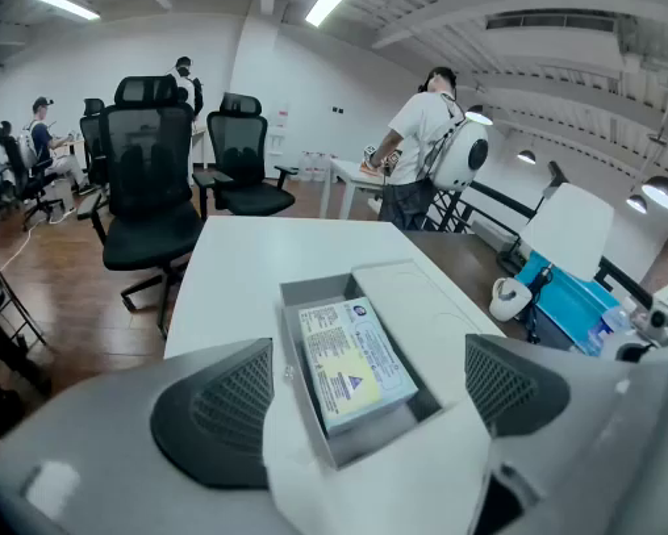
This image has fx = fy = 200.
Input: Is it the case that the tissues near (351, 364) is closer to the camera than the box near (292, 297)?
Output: Yes
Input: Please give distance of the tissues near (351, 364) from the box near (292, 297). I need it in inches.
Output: 6.6
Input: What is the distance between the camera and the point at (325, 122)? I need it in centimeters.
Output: 278.5
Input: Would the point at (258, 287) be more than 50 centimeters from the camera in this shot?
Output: No
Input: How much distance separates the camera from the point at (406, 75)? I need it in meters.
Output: 2.603
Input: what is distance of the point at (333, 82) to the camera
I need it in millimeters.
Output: 2425
